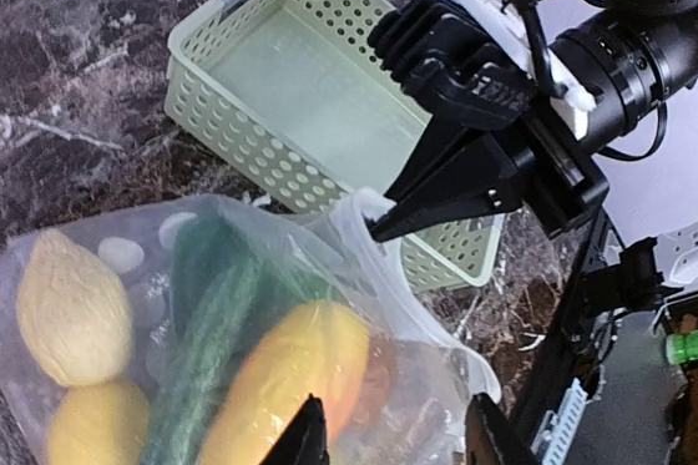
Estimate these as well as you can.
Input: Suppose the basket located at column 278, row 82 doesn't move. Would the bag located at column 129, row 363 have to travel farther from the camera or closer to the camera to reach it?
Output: farther
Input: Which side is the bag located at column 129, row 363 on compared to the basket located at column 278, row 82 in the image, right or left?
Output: left
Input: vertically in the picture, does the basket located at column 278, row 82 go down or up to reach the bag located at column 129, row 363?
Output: down
